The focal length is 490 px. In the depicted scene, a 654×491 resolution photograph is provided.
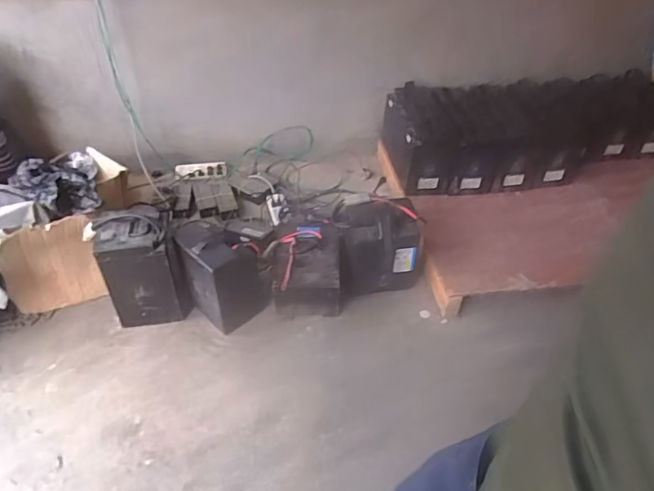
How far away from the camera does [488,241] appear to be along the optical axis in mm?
1809

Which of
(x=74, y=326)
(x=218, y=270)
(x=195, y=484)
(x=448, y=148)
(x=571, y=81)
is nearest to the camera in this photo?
(x=195, y=484)

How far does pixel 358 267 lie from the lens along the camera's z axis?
1578 mm

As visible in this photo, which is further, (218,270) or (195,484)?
(218,270)

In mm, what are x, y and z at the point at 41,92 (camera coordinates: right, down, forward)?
(-1066, -570, 1845)

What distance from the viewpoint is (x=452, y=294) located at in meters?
1.59

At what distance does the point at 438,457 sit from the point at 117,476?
975 mm

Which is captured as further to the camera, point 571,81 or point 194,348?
point 571,81

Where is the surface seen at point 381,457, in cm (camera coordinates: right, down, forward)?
(14.6, 57.0, 133.3)

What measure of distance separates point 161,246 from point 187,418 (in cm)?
48.5

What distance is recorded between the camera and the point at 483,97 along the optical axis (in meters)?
2.01

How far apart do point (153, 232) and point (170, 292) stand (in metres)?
0.20

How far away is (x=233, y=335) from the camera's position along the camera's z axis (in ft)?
5.14

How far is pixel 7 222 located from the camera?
145.9 cm

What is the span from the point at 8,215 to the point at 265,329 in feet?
2.74

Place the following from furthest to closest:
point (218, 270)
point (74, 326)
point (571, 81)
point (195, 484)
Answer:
1. point (571, 81)
2. point (74, 326)
3. point (218, 270)
4. point (195, 484)

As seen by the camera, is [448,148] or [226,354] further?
[448,148]

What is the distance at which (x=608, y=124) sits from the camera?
2094 mm

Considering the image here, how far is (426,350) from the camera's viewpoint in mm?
1534

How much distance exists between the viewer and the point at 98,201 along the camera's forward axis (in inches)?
59.64

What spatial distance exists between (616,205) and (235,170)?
1572 millimetres

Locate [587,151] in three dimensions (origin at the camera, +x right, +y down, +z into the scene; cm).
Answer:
(108.0, -39.0, 205.1)

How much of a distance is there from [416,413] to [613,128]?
1517 millimetres
